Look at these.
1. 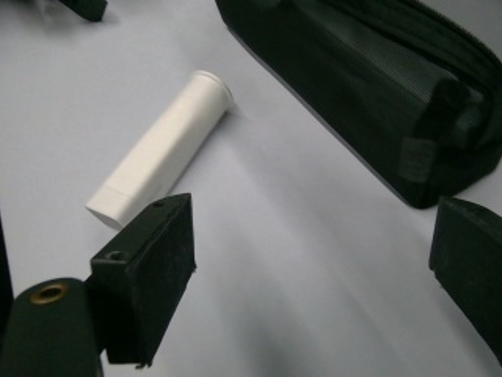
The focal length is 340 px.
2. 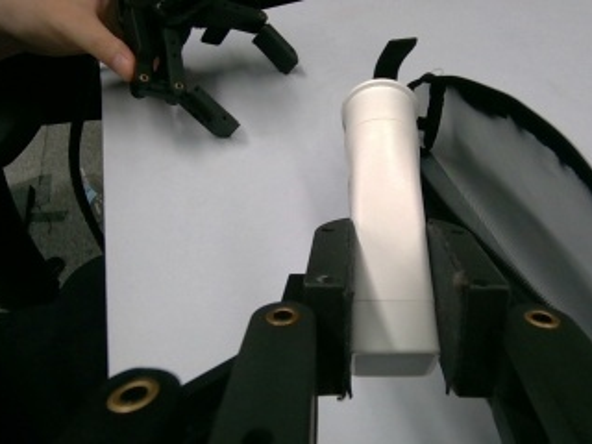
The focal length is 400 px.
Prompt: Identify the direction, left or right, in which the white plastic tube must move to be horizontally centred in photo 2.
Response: Left

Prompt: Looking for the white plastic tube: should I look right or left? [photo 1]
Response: Left

